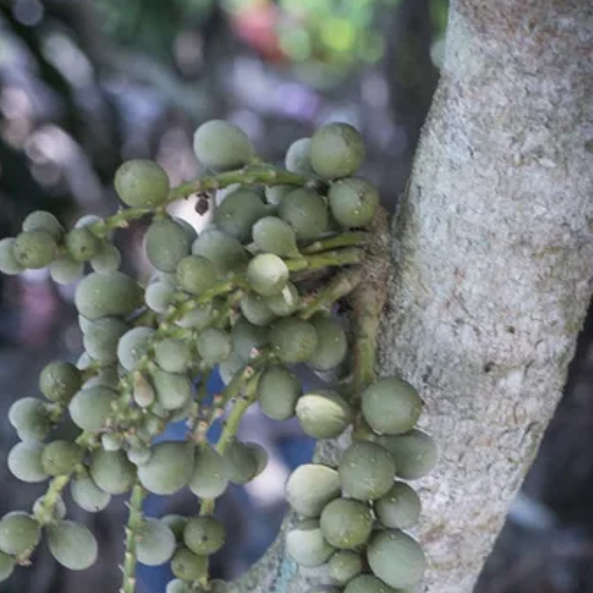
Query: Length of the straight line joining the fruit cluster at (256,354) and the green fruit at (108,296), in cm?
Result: ~5.4 centimeters
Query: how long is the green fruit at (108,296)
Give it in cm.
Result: ~2.2 centimeters
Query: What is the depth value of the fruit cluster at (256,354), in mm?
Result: ~552 millimeters
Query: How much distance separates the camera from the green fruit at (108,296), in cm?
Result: ~56.4 centimeters
